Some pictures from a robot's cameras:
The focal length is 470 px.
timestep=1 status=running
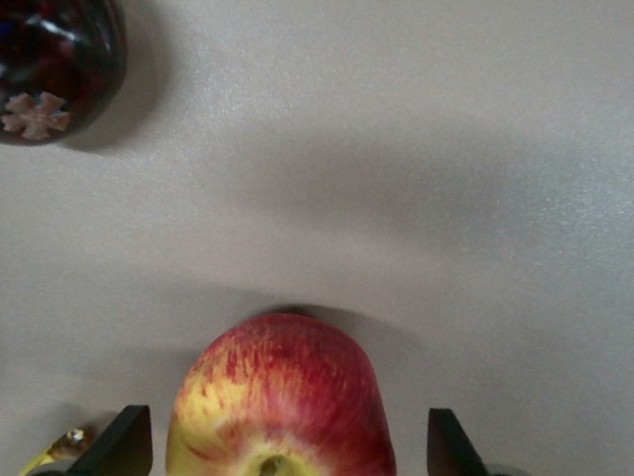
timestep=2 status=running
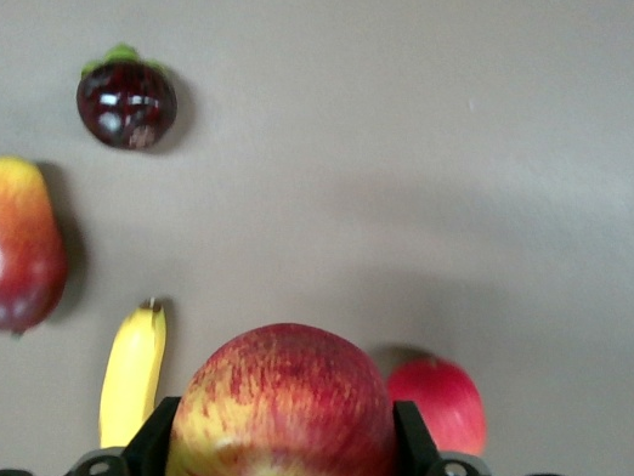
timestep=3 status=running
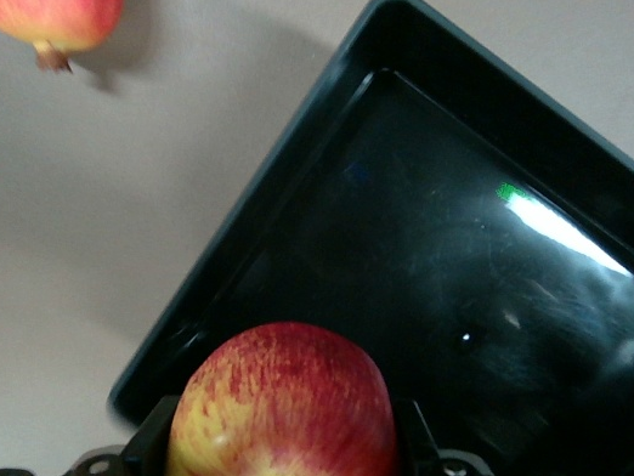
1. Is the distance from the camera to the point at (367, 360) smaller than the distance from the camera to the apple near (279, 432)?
no
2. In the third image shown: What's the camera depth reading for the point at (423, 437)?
12.8 cm
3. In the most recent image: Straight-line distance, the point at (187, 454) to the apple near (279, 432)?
2.6 cm
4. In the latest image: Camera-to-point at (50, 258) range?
34.1 cm
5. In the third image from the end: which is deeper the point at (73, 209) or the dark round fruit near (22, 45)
the point at (73, 209)
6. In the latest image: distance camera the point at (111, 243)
33.8 cm
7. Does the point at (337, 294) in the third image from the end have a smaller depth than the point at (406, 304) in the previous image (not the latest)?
yes
